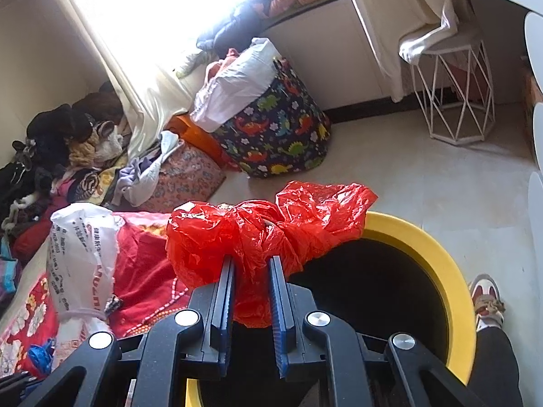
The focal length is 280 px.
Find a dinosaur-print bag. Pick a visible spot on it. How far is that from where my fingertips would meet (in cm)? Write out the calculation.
Where the fingertips would meet: pixel (254, 272), depth: about 12.9 cm
Dinosaur-print bag: pixel (280, 133), depth: about 119.7 cm
Ahead = object depth - fingertip depth = 119.7 - 12.9 = 106.8 cm
Right of the fingertips: about 12.2 cm
Down from the fingertips: about -30.6 cm
Total distance = sqrt(ahead^2 + right^2 + down^2) = sqrt(106.8^2 + 12.2^2 + (-30.6)^2) = 111.8 cm
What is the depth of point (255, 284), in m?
0.12
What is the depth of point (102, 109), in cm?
173.2
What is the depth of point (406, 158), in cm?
101.7
